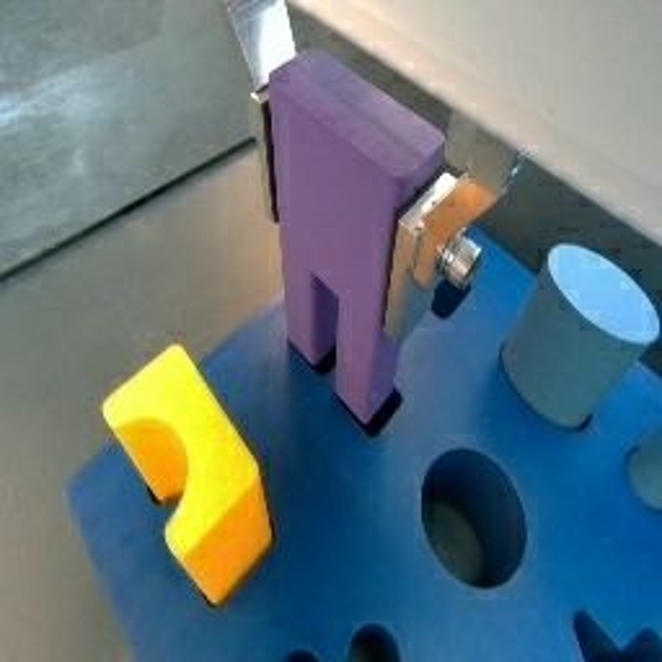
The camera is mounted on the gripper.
How far is the spot at pixel (x=133, y=177) from where the picture was taken, in inches? A rough figure will do.
=> approx. 12 inches
What's the depth of the spot at pixel (x=120, y=68) in this frame, in inches? A rough figure will do.
=> approx. 12 inches
From this vantage point, how far off is the spot at pixel (x=34, y=159), in inches? A rough figure will do.
=> approx. 11 inches
How far does the spot at pixel (x=156, y=567) lie from the point of view of this shot, in inches? A rough figure will do.
=> approx. 6 inches
How far does the camera sit from the spot at pixel (x=562, y=213), in inches? A rough figure will do.
=> approx. 9 inches
Estimate how far from the lens the spot at pixel (x=195, y=350) is. [inches] A rough figure will do.
=> approx. 10 inches
